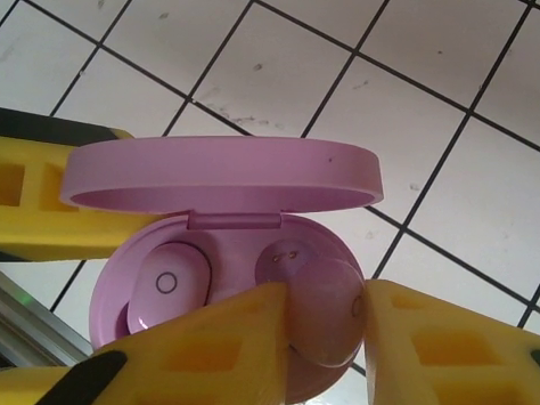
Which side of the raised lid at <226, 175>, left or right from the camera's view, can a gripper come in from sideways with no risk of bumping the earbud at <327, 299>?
left
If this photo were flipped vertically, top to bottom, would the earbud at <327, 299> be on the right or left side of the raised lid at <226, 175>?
right
